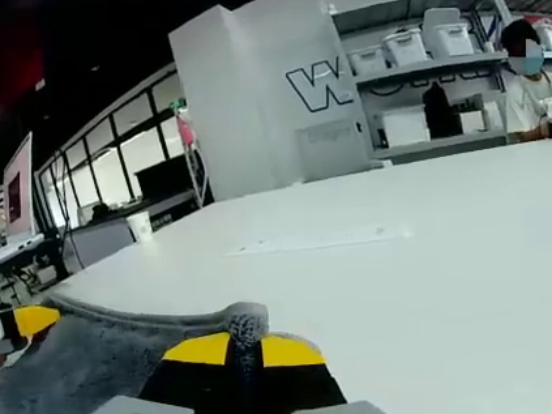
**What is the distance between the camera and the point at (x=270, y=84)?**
255.1 cm.

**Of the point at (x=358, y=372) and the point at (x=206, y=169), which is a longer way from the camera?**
The point at (x=206, y=169).

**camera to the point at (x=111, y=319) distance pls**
17.3 cm.

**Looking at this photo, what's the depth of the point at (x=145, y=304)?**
33.0 cm.

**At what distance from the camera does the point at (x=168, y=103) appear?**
347.3 cm.

